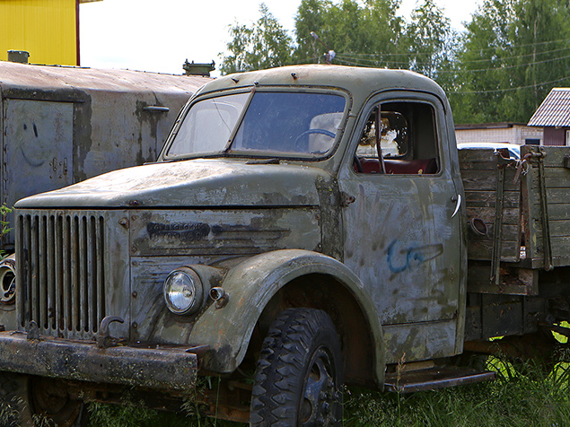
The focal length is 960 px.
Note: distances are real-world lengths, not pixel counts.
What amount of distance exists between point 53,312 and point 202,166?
105 cm

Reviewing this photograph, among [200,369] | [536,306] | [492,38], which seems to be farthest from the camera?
[492,38]

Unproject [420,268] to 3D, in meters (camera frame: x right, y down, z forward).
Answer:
(0.75, 0.31, 5.30)

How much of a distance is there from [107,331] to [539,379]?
3382 mm

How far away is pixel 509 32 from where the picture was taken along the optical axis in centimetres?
4755

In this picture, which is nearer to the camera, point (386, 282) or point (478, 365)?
point (386, 282)

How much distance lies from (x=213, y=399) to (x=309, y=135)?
1.54 metres

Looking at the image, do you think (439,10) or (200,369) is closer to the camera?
(200,369)

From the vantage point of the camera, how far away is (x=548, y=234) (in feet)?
17.8

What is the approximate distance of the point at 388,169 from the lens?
5435 mm

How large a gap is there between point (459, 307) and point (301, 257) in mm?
1516

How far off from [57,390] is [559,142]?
34.1 m

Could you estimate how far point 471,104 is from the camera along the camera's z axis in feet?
165

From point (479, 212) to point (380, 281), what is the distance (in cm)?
88

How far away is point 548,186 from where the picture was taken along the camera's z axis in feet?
18.0

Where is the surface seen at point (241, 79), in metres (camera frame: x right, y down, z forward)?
(-0.25, -0.79, 5.65)

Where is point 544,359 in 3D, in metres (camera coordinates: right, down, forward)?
(1.82, 1.02, 6.67)

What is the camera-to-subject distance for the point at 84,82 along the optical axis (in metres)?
7.10

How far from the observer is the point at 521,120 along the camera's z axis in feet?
159

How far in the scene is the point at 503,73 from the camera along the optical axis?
158ft

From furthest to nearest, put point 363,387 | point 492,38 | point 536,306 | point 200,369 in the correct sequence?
point 492,38, point 536,306, point 363,387, point 200,369

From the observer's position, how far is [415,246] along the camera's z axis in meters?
5.26
